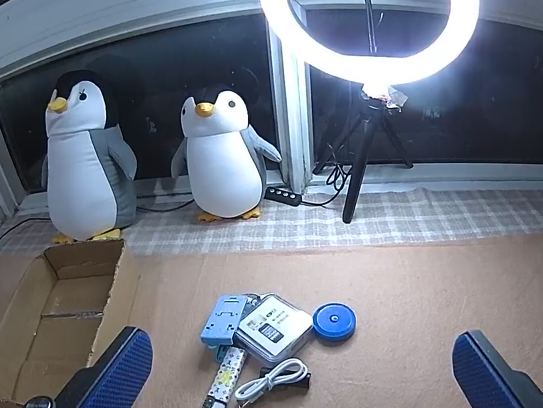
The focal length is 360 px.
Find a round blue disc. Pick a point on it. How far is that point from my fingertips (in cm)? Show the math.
Where the fingertips would meet: pixel (304, 326), depth ≈ 12.9 cm
Round blue disc: pixel (334, 322), depth ≈ 39.4 cm
Forward = object depth − fingertip depth = 39.4 − 12.9 = 26.5 cm
Right of the fingertips ≈ 3.7 cm
Down from the fingertips ≈ 7.1 cm
Total distance = √(forward² + right² + down²) = √(26.5² + 3.7² + 7.1²) = 27.7 cm
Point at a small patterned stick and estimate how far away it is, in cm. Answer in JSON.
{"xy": [225, 382], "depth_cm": 33.9}
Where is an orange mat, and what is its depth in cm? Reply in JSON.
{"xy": [415, 405], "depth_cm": 31.4}
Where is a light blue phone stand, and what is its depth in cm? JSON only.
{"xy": [222, 321], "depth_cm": 38.0}
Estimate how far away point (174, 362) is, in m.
0.371
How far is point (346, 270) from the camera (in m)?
0.477
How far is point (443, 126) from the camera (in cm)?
61.2
